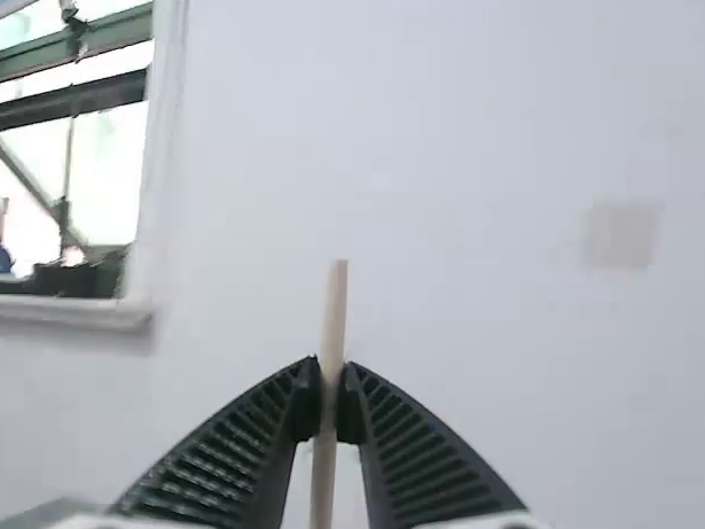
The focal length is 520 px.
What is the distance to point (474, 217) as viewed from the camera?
48.5 cm

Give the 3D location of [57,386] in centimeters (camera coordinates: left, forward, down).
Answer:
(41.7, 74.6, 17.2)

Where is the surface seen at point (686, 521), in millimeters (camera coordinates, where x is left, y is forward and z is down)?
(-264, 400, 203)

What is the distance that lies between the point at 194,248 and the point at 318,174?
0.192 metres

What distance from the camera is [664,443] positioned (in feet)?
1.338

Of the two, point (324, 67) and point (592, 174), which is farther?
point (324, 67)

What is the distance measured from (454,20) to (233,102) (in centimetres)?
27.7

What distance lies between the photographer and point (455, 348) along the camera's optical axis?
489 millimetres

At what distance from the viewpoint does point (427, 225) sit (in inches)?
19.90

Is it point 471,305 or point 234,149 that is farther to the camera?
point 234,149

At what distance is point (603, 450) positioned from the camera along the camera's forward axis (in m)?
0.429

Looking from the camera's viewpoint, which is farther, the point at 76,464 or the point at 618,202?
the point at 76,464

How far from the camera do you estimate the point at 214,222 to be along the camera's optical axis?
2.072 feet

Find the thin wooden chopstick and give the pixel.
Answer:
[327,334]

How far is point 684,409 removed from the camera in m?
0.402

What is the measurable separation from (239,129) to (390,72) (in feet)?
0.653

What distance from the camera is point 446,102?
0.504 meters

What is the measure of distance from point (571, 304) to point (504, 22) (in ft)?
0.879
